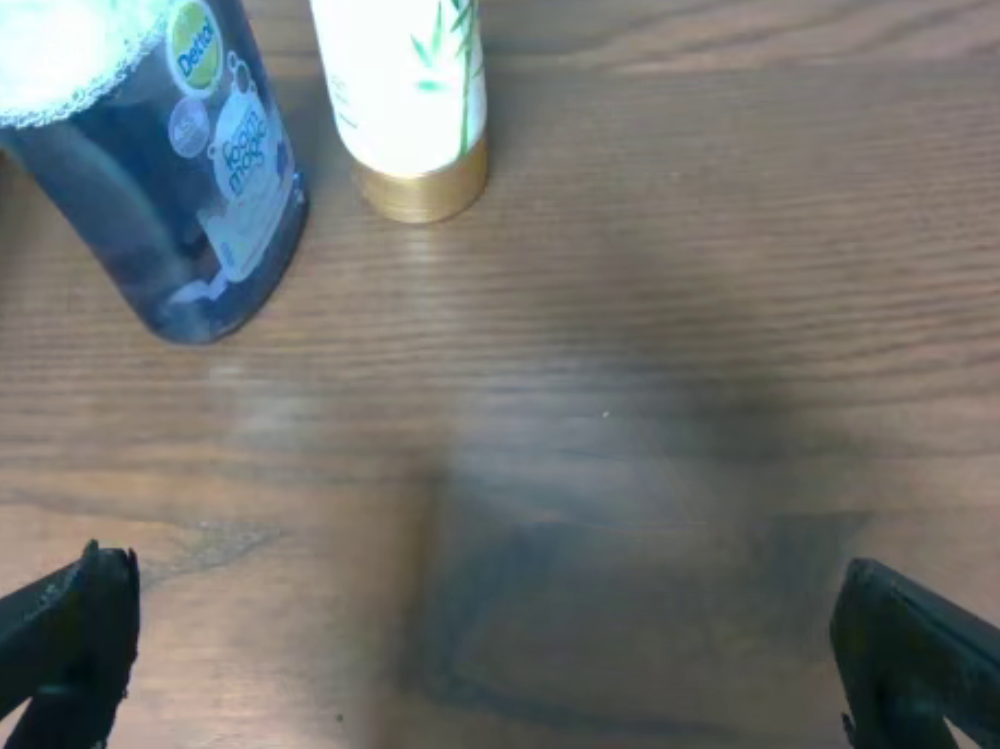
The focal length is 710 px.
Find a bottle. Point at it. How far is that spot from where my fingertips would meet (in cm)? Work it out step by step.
Where the fingertips would meet: at (481, 613), depth: about 9.5 cm
Bottle: at (103, 73), depth: about 15.1 cm
Forward = object depth - fingertip depth = 15.1 - 9.5 = 5.6 cm
Right of the fingertips: about -8.1 cm
Down from the fingertips: about -9.5 cm
Total distance = sqrt(forward^2 + right^2 + down^2) = sqrt(5.6^2 + (-8.1)^2 + (-9.5)^2) = 13.7 cm
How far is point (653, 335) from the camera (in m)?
0.216
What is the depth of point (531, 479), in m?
0.195
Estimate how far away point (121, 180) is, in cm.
16.7
